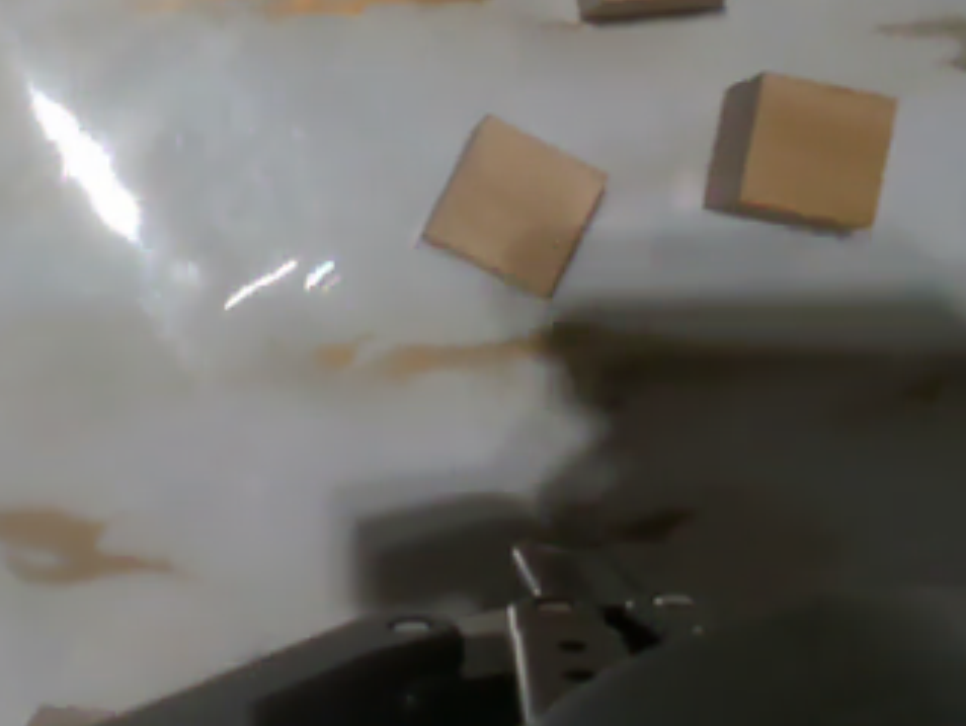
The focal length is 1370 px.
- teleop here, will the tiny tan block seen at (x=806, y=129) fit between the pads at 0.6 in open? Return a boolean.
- False
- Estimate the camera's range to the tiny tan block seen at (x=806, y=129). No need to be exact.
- Approx. 30 cm.
